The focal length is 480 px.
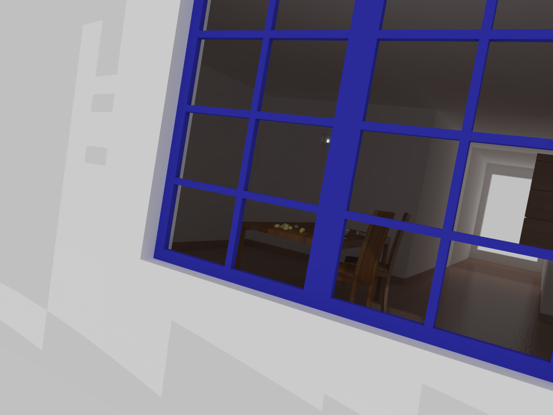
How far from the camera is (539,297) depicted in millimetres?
7749

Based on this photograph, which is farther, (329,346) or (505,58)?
(505,58)

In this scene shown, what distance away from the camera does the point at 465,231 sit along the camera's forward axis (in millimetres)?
11177

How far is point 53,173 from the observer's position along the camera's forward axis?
2506 millimetres

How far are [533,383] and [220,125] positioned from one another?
19.5 ft

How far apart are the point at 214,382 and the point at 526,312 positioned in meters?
5.70

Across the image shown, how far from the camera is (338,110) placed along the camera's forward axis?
182 centimetres

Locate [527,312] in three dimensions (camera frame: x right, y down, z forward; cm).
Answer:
(333, 139, 636)

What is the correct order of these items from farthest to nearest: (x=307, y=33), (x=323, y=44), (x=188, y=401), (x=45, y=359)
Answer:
(x=323, y=44), (x=45, y=359), (x=188, y=401), (x=307, y=33)

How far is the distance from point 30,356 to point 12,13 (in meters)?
1.92

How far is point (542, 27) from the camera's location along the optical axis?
10.7ft

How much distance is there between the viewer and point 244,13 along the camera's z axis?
13.2 ft

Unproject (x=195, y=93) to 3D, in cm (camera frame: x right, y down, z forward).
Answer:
(-39, -55, 231)

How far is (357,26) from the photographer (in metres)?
1.80

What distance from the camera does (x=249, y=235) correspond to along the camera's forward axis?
8051mm

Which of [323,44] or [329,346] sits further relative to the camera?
[323,44]

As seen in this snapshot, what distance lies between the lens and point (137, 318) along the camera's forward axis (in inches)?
85.9

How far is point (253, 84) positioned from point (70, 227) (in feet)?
16.8

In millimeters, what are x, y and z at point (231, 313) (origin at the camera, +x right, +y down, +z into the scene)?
(-182, 426, 1932)

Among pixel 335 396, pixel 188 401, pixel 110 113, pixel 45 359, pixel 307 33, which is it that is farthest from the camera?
pixel 45 359

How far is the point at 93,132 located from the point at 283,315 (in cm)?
134

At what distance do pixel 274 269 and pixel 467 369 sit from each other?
15.8ft
